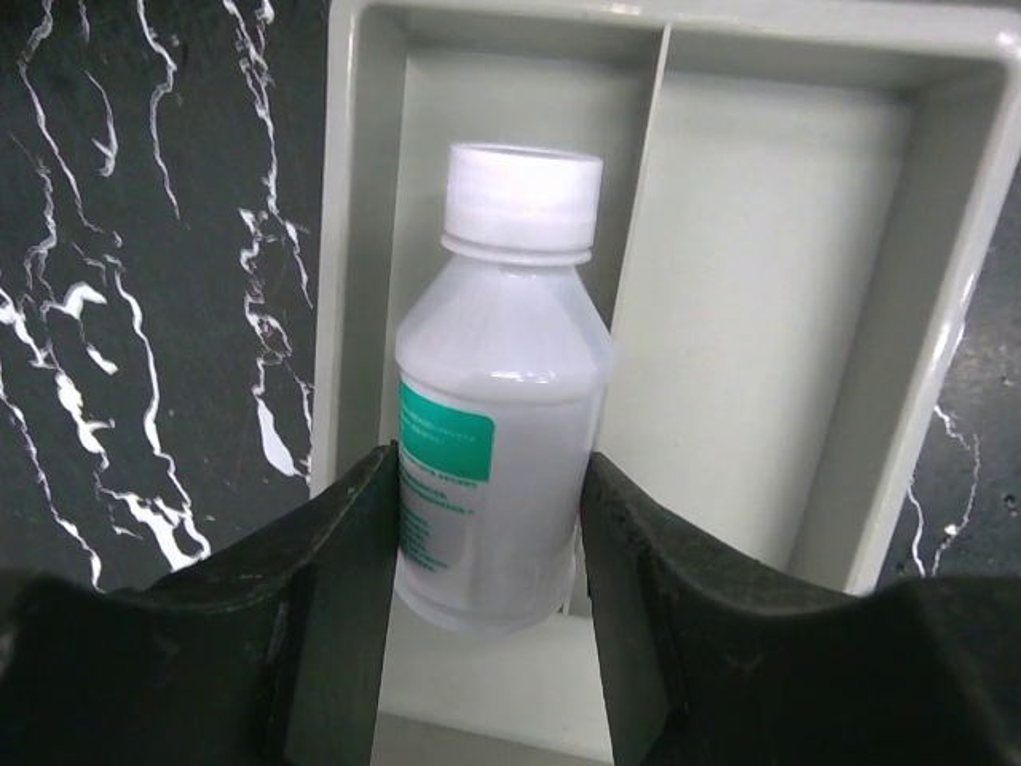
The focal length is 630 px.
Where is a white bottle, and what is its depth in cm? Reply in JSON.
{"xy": [504, 351], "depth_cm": 11.2}
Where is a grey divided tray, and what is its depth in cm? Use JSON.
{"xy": [809, 158], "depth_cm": 15.6}
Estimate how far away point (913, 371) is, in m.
0.136
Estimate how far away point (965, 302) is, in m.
0.129
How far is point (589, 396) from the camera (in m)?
0.119
